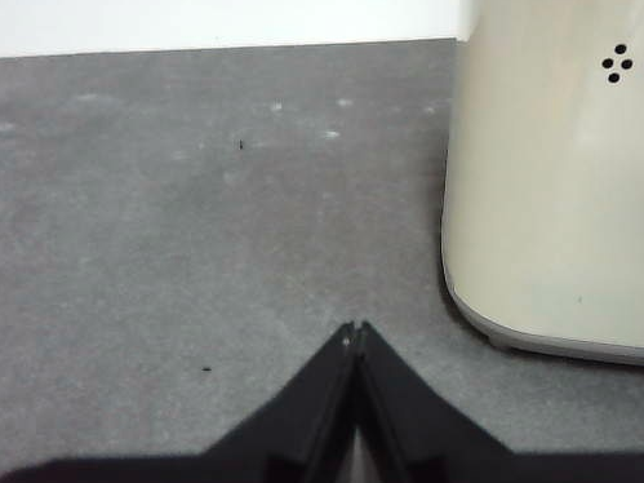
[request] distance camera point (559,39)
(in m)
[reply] 0.186 metres.
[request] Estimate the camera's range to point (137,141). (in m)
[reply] 0.499 metres.
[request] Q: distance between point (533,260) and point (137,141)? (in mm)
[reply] 368 millimetres.
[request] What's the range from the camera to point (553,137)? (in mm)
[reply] 204 millimetres.
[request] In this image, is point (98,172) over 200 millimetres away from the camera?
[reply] Yep.
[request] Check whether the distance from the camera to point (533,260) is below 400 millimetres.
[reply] Yep.
